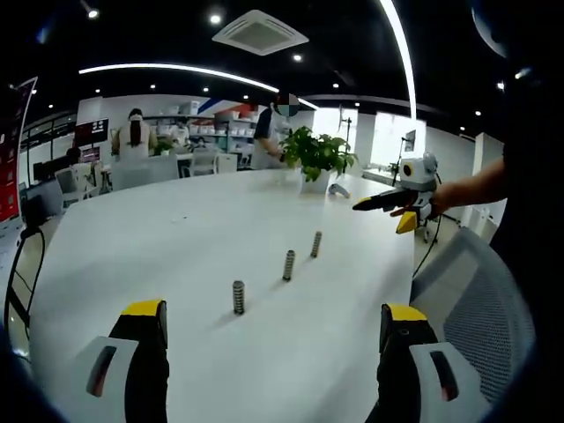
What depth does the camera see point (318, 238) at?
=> It's 14.8 inches away.
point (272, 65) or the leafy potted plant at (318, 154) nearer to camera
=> The leafy potted plant at (318, 154) is nearer the lens.
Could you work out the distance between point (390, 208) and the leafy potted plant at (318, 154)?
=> Best guess: 23.2 inches.
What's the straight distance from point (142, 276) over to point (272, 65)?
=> It's about 181.8 inches.
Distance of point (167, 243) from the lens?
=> I'd say 14.6 inches.
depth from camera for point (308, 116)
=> About 199.1 inches.
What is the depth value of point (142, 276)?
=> About 10.2 inches.
